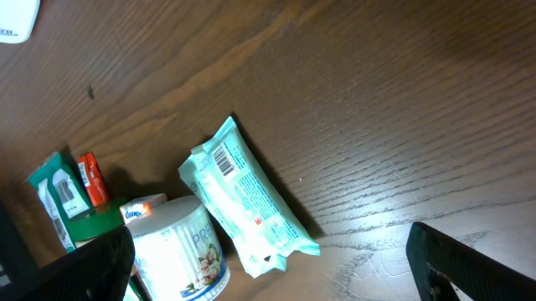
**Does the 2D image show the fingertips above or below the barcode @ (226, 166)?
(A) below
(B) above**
(A) below

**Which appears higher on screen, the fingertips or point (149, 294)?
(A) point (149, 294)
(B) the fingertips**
(B) the fingertips

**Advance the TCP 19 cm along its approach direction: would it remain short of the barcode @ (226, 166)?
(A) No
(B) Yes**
(A) No

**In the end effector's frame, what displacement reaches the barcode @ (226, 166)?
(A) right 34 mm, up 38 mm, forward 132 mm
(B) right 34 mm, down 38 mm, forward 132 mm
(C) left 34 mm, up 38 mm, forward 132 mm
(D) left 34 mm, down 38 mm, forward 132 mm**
(D) left 34 mm, down 38 mm, forward 132 mm

